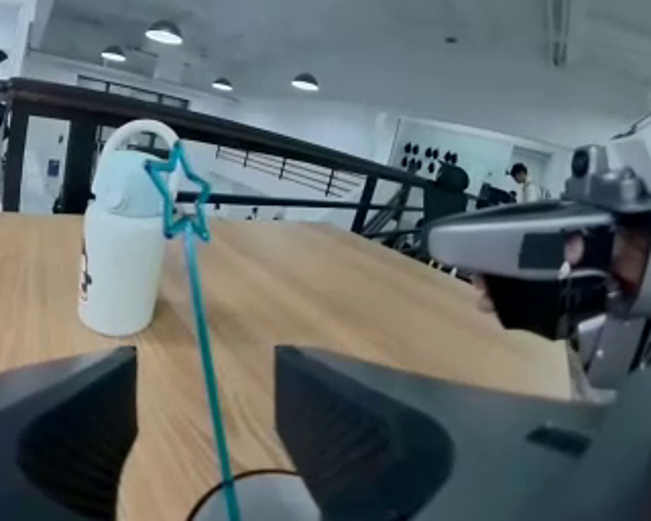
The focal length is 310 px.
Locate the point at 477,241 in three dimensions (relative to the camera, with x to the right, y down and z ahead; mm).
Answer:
(85, -9, 178)

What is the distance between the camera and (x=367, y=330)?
47.6cm

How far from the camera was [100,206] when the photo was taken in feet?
0.711

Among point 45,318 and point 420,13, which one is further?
point 420,13

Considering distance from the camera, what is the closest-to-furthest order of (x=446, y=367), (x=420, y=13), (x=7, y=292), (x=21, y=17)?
1. (x=7, y=292)
2. (x=446, y=367)
3. (x=21, y=17)
4. (x=420, y=13)

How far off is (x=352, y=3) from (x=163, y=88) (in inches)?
161.15

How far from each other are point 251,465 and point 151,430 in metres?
0.078

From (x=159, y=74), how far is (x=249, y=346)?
6702mm

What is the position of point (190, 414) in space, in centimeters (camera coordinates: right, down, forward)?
(-10.1, 13.0, 22.8)

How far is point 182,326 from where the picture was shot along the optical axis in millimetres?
323

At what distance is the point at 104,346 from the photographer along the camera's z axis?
0.800 ft

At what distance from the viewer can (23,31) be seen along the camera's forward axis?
1952 mm

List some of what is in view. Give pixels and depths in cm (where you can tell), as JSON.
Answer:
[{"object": "teal star-tipped stick", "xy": [202, 353]}, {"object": "white bottle", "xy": [119, 271], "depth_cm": 24.0}]

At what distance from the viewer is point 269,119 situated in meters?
6.070

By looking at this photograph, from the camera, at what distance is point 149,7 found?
3494 mm

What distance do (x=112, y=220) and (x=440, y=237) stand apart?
25.2 centimetres

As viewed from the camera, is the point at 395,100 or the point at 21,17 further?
the point at 395,100

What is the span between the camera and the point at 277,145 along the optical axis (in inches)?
37.55
